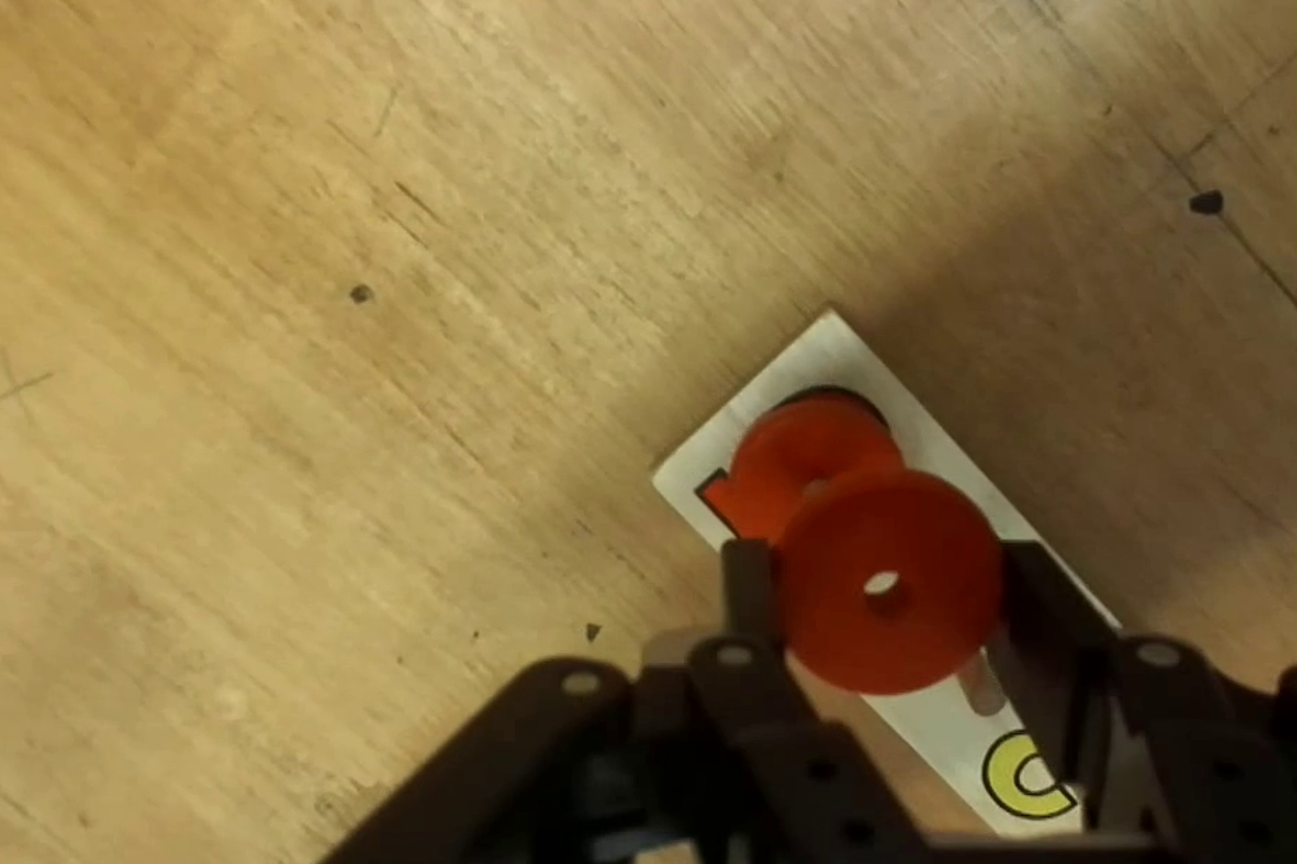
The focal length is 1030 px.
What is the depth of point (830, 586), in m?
0.159
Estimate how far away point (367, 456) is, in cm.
23.6
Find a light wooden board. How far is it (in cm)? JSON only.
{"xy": [184, 570], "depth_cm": 24.6}
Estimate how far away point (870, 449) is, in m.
0.209
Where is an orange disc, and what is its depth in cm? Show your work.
Location: (892, 549)
Edge pixels: (884, 470), (894, 693)
Apparent size = sqrt((894 - 884)^2 + (693 - 470)^2) = 223 px
True size ≈ 3.5 cm
Depth = focal length * true size / apparent size = 1030 * 3.5 / 223 = 16.2 cm
